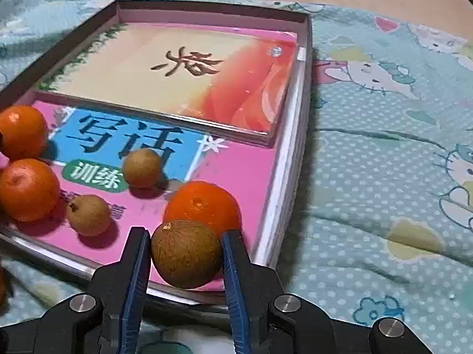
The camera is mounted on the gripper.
1. Versus the small brown fruit at (187, 254), is the tray at (91, 132) further right or further left in the image? Answer in JSON.
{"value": "left"}
2. Hey, in this wrist-cam shot, is the tray at (91, 132) down or up from the small brown fruit at (187, 254)? Answer in JSON.
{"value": "up"}
3. From where the camera sits, is the small brown fruit at (187, 254) closer or farther than the round brown fruit at (141, 169)? Answer in JSON.
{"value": "closer"}
4. To get the small brown fruit at (187, 254) onto the round brown fruit at (141, 169), is the required image direction down or up? Answer in JSON.
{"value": "up"}
5. Is the tray at (91, 132) supposed to come closer to the camera or go farther from the camera to get to the small brown fruit at (187, 254)? Answer in JSON.
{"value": "closer"}
